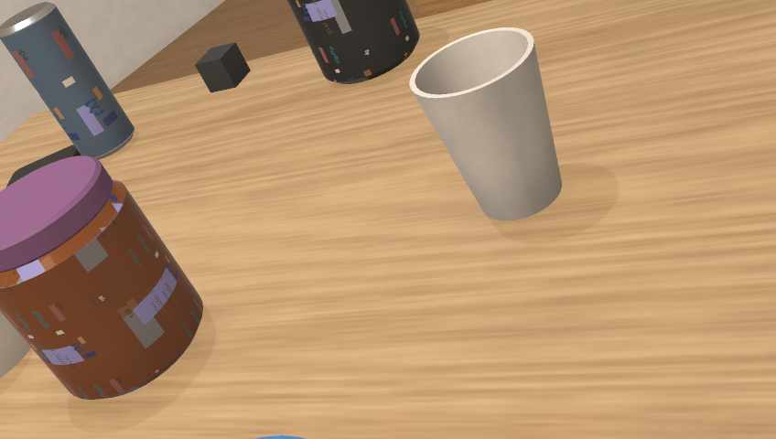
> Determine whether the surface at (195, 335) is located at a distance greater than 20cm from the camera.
Yes
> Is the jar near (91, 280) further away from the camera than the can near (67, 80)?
No
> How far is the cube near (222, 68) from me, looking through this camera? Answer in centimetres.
About 77.5cm
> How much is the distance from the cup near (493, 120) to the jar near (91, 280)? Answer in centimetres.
About 21.3cm
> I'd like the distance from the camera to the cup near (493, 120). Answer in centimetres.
About 41.5cm
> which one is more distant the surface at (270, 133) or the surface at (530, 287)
The surface at (270, 133)
